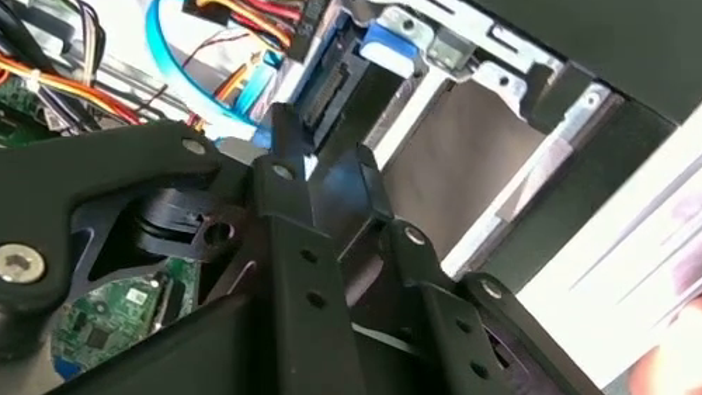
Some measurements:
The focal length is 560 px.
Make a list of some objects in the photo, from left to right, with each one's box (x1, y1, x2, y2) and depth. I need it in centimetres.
- green circuit board: [52, 259, 199, 374]; 41.4 cm
- metal bracket: [376, 6, 435, 53]; 16.5 cm
- metal bracket: [442, 83, 616, 278]; 17.1 cm
- metal bracket: [468, 62, 528, 119]; 17.2 cm

